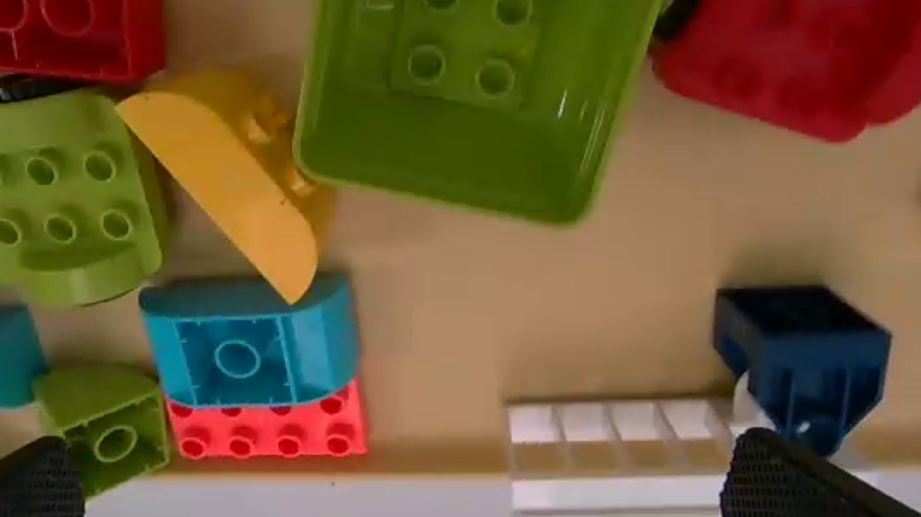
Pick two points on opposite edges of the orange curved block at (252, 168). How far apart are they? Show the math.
True size ≈ 5.4 cm
Edge pixels: (173, 78), (322, 247)
Size in the image = √((322 − 173)² + (247 − 78)²) = 225 px
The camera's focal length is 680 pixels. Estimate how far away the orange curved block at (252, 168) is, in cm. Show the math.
Depth = focal length × true size / size in the image = 680 × 5.4 / 225 = 16.3 cm
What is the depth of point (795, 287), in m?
0.197
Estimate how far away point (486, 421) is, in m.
0.226
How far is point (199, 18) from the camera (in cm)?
17.9
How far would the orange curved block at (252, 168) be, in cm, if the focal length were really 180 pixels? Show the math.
Depth = focal length × true size / size in the image = 180 × 5.4 / 225 = 4.3 cm
